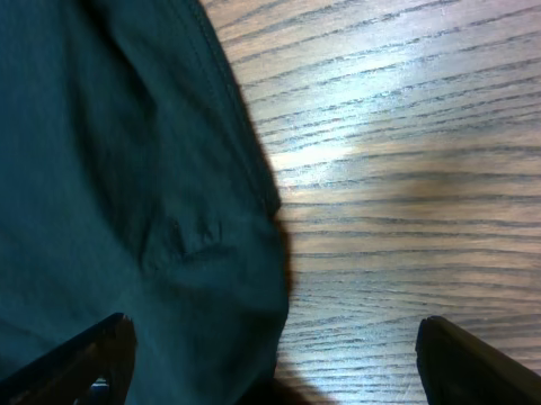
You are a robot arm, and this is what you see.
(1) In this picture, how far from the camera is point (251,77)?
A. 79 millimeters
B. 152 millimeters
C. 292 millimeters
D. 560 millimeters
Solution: B
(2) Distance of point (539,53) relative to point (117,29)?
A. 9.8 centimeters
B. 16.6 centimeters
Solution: B
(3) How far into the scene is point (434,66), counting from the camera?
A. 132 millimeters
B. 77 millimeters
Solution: A
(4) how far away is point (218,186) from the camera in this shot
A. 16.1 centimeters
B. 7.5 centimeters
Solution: A
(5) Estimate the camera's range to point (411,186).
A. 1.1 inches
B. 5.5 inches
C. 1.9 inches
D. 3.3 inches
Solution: B
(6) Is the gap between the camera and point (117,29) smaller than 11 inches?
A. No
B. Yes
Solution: B
